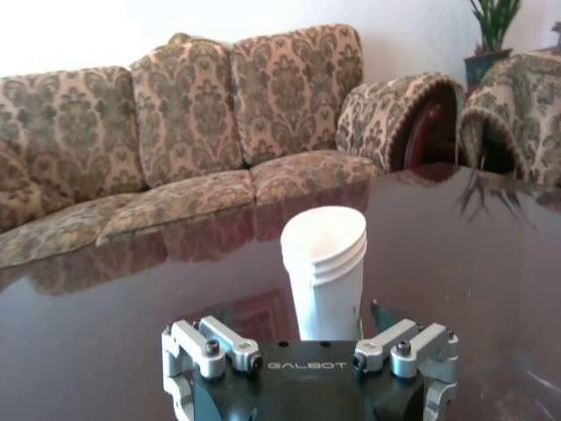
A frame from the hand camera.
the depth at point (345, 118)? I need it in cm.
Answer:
About 153.7 cm.
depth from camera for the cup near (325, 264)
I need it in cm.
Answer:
It's 19.0 cm away.
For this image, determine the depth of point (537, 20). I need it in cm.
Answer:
It's about 209.2 cm away.
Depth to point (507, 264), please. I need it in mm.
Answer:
319 mm or so.
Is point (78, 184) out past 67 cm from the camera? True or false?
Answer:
True
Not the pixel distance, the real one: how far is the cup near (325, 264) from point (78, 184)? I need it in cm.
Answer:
The distance is about 165.7 cm.
